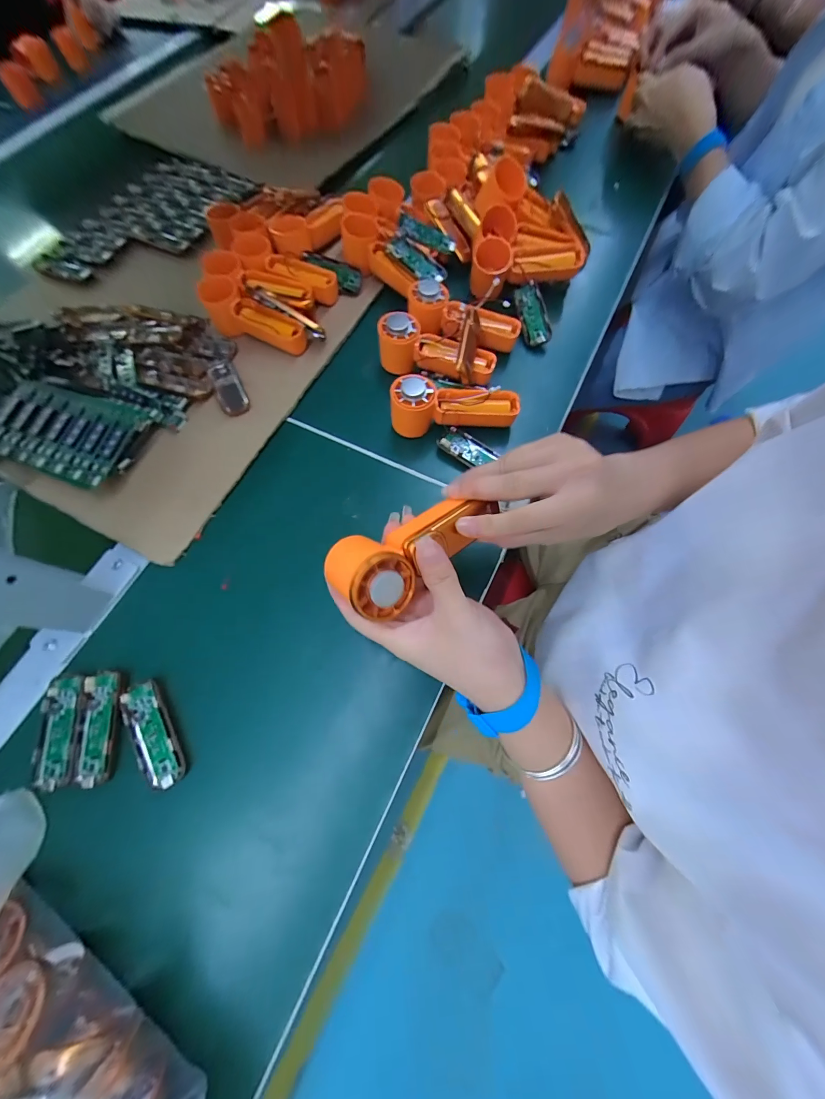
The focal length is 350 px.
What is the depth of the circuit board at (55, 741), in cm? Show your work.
Endpoints: (65, 675), (49, 793)
Actual size ≈ 9.6 cm
Apparent size = √((65 - 49)² + (793 - 675)²) = 119 px
Distance = focal length × actual size / apparent size = 350 × 9.6 / 119 = 28.2 cm
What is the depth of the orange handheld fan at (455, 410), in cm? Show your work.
Endpoints: (390, 405), (520, 405)
Actual size ≈ 13.4 cm
Apparent size = 520 - 390 = 130 px
Distance = focal length × actual size / apparent size = 350 × 13.4 / 130 = 36.1 cm
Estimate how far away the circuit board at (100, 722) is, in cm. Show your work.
Endpoints: (103, 671), (90, 789)
Actual size ≈ 9.6 cm
Apparent size = √((103 - 90)² + (789 - 671)²) = 119 px
Distance = focal length × actual size / apparent size = 350 × 9.6 / 119 = 28.2 cm
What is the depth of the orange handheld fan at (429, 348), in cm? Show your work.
Endpoints: (377, 328), (489, 380)
Actual size ≈ 13.8 cm
Apparent size = √((489 - 377)² + (380 - 328)²) = 123 px
Distance = focal length × actual size / apparent size = 350 × 13.8 / 123 = 39.3 cm
